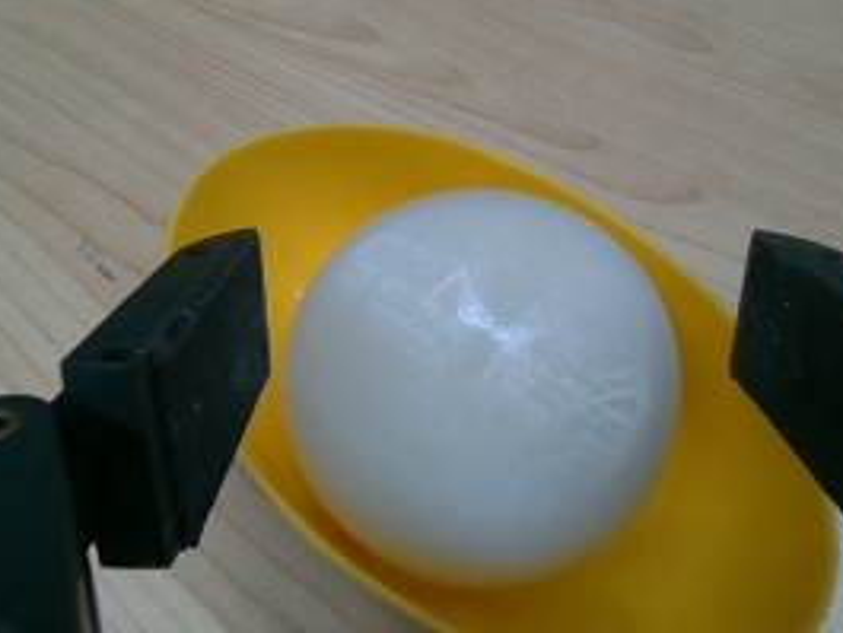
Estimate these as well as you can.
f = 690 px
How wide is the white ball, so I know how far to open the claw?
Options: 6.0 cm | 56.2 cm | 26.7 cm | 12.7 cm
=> 6.0 cm
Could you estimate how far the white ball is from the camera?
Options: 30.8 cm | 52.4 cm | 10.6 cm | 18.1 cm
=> 10.6 cm
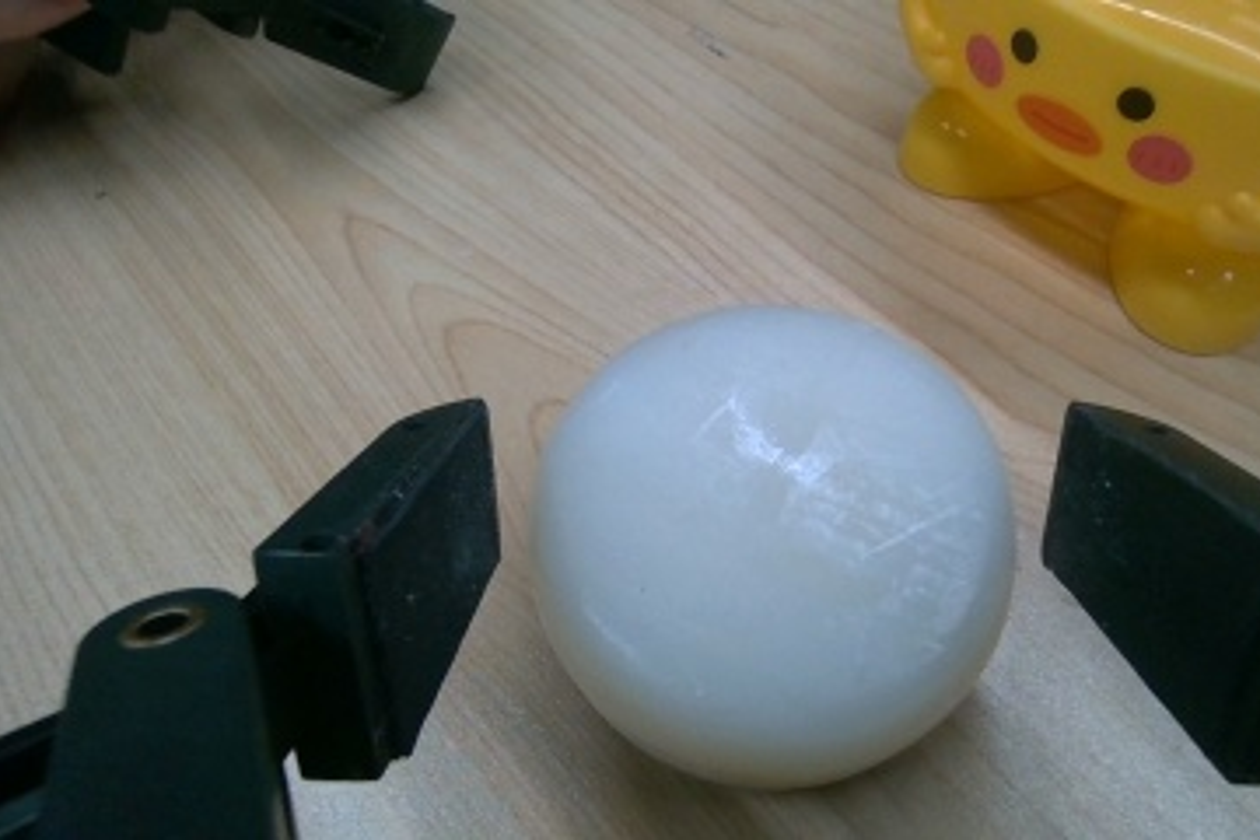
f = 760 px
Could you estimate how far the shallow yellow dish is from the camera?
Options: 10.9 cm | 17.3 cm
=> 10.9 cm
